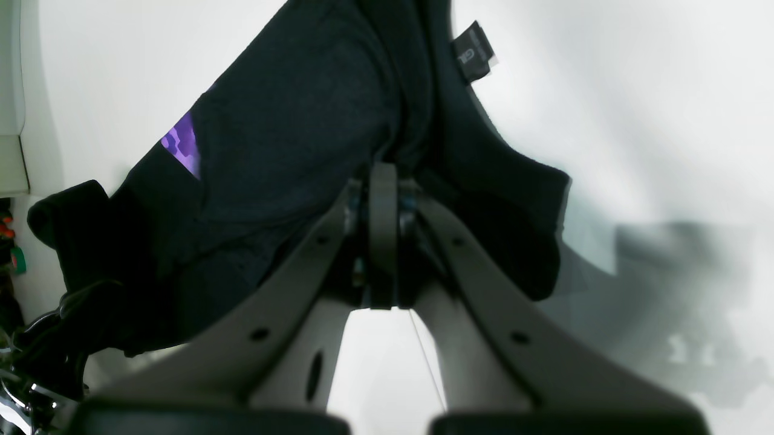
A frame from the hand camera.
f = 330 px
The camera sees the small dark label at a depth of 17.4 centimetres.
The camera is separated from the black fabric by 22.8 centimetres.
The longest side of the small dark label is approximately 2.6 centimetres.
